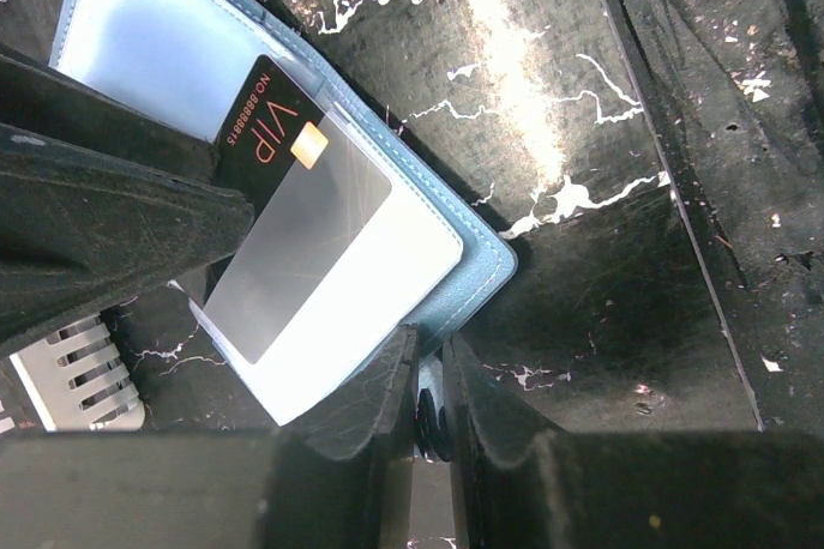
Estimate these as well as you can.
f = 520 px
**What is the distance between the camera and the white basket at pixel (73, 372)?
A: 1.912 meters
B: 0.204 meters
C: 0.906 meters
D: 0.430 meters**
B

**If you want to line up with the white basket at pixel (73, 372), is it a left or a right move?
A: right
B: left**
B

